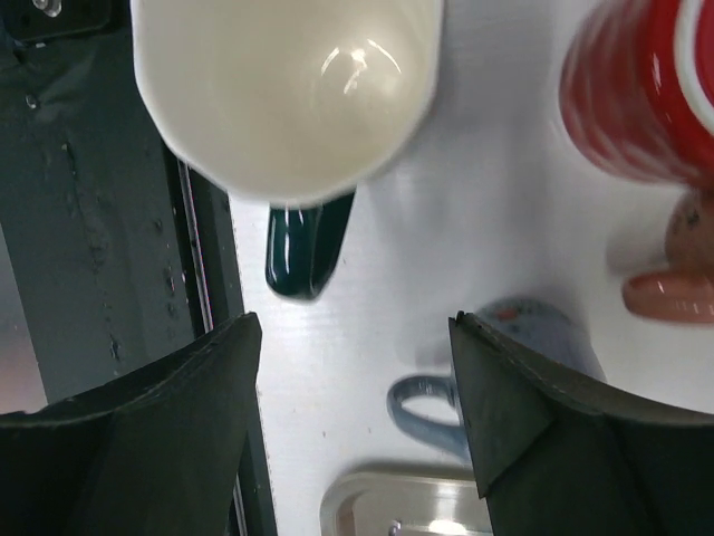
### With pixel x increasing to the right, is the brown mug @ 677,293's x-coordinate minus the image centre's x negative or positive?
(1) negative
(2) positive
2

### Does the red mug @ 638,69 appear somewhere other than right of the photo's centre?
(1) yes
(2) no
2

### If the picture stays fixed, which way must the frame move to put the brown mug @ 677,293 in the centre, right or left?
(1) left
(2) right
2

